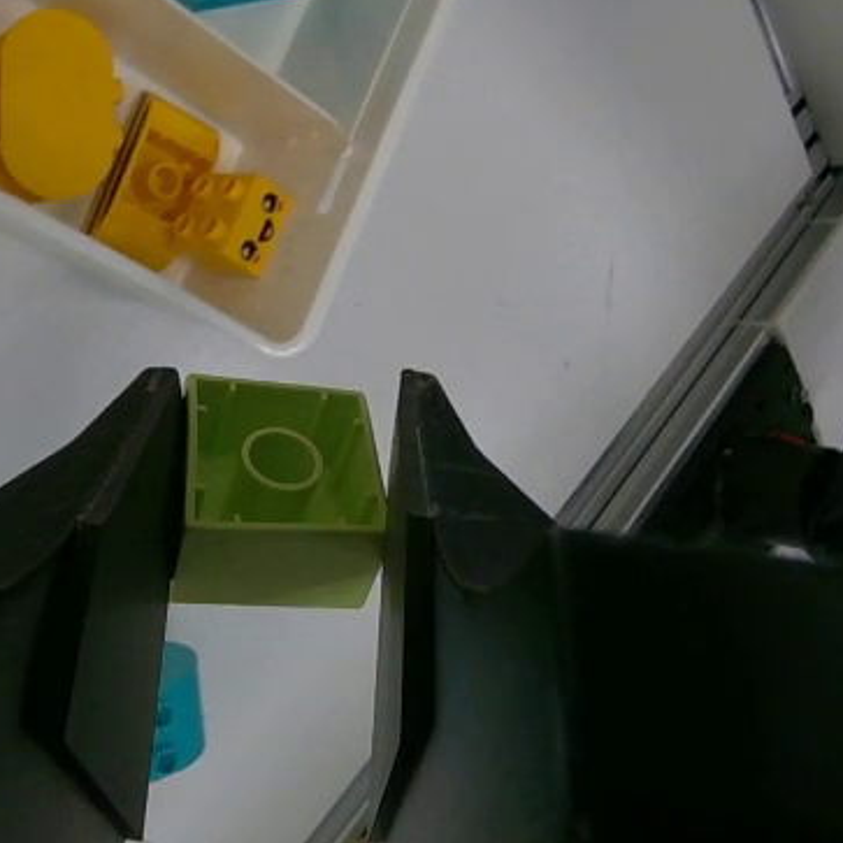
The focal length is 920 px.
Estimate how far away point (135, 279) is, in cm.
26.1
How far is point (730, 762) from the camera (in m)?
0.033
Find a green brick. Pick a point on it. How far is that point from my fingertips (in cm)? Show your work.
Where the fingertips would meet: at (260, 398), depth: about 14.9 cm
Green brick: at (284, 498), depth: about 13.3 cm
Ahead = object depth - fingertip depth = 13.3 - 14.9 = -1.6 cm
Right of the fingertips: about 0.4 cm
Down from the fingertips: about 1.3 cm
Straight-line distance = sqrt(ahead^2 + right^2 + down^2) = sqrt((-1.6)^2 + 0.4^2 + 1.3^2) = 2.1 cm
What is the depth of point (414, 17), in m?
0.328
